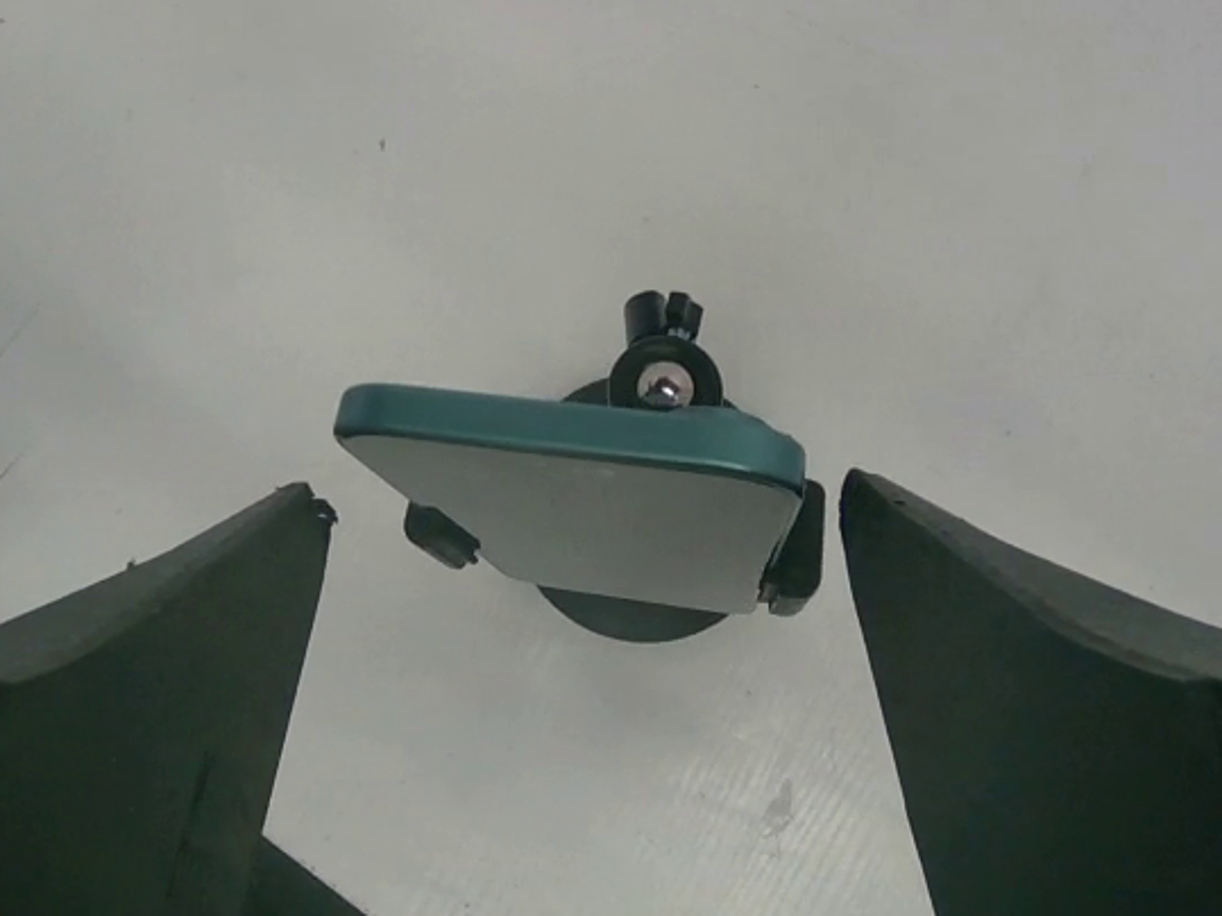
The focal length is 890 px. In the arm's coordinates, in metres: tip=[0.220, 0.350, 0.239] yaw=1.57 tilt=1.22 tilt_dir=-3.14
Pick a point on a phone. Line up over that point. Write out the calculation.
Phone: at (660, 506)
Going straight down, the gripper lands at: (581, 497)
Gap right in the image ≈ 0.014 m
Gap up in the image ≈ -0.001 m
Image right, in the arm's axes = (cos(yaw), sin(yaw)) = (cos(1.57), sin(1.57)) = (0.001, 1.000)
Image up, in the arm's axes = (-sin(yaw), cos(yaw)) = (-1.000, 0.001)
Move = gap right · image right + gap up · image up = 0.014 · (0.001, 1.000) + (-0.001) · (-1.000, 0.001) = (0.001, 0.014) m
New position = tip + move = (0.220, 0.350) + (0.001, 0.014) = (0.221, 0.364) m
Length of the move = √(0.001² + 0.014²) = 0.014 m
Already lined up (within 0.02 m)? 0.014 < 0.02, so yes
